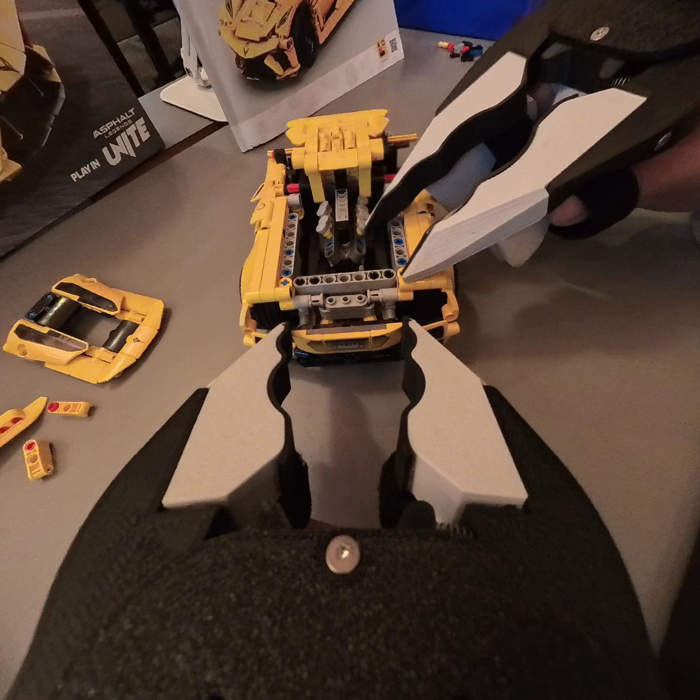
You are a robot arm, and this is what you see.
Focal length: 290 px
### Between point (47, 43) and the grey table at (530, 378), which is nearer the lens?
the grey table at (530, 378)

### how far away is the half-built yellow brick car at (341, 246) from the camera in this shot
19 cm

### distance from camera to point (487, 256)?
22 cm

